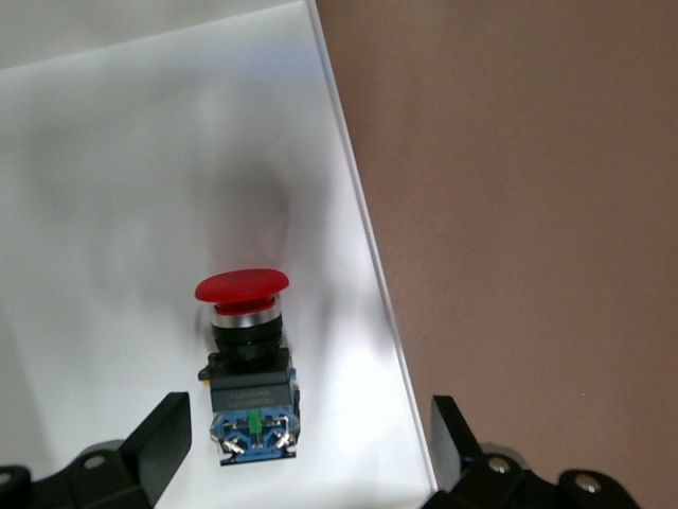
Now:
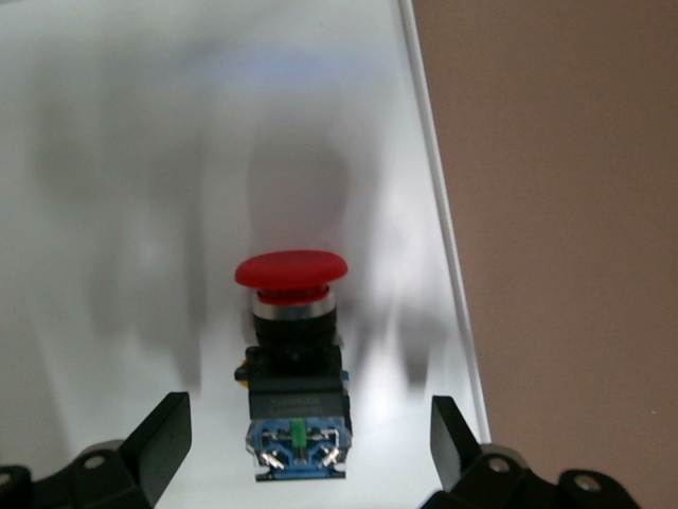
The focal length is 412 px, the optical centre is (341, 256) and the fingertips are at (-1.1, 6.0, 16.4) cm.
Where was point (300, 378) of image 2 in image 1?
[253, 374]
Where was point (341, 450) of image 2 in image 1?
[291, 433]
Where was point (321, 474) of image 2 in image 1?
[275, 455]
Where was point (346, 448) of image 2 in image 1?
[296, 431]
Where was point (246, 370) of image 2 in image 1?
[208, 372]
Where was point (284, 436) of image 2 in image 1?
[242, 425]
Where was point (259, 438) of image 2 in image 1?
[221, 428]
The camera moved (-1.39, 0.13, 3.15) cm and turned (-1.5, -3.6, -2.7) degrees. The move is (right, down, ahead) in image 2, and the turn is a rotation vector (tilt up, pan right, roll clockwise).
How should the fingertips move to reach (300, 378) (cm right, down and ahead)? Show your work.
Same point in image 1: (253, 374)
Lens distortion: small
Without the rotation = (253, 374) rotated by (1.5, 3.6, 2.7) degrees = (275, 358)
Parallax in x = 275 − 300 = -25 px
Pixels from centre = 275 − 341 = -66 px
Depth = (focal length × move right − pixels from centre × move ahead) / parallax = (412 × (-1.39) − (-66) × 3.15) / (-25) = (-572.68 − (-207.9)) / (-25) = -364.78 / (-25) = 14.6 cm
Right of the camera = (x − centre x) × depth / focal length = (300 − 341) × 14.6 / 412 = -1.5 cm
Down from the camera = (y − centre y) × depth / focal length = (378 − 256) × 14.6 / 412 = 4.3 cm
From the fingertips = (right, down, depth) − fingertips = (-1.5, 4.3, 14.6) − (-1.1, 6.0, 16.4) = (-0.4, -1.7, -1.8) cm
If I closed now, would that point be between the fingertips? no
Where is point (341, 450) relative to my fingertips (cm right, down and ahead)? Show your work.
Same point in image 1: (291, 433)
Lens distortion: small
Without the rotation = (291, 433) rotated by (1.5, 3.6, 2.7) degrees = (310, 417)
Parallax in y = 417 − 450 = -33 px
Pixels from centre = 417 − 256 = 161 px
Depth = (focal length × move down − pixels from centre × move ahead) / parallax = (412 × 0.13 − 161 × 3.15) / (-33) = (53.56 − 507.15) / (-33) = -453.59 / (-33) = 13.7 cm
Right of the camera = (x − centre x) × depth / focal length = (341 − 341) × 13.7 / 412 = 0.0 cm
Down from the camera = (y − centre y) × depth / focal length = (450 − 256) × 13.7 / 412 = 6.5 cm
From the fingertips = (right, down, depth) − fingertips = (0.0, 6.5, 13.7) − (-1.1, 6.0, 16.4) = (1.1, 0.5, -2.7) cm
If I closed now, would that point be between the fingertips? maybe
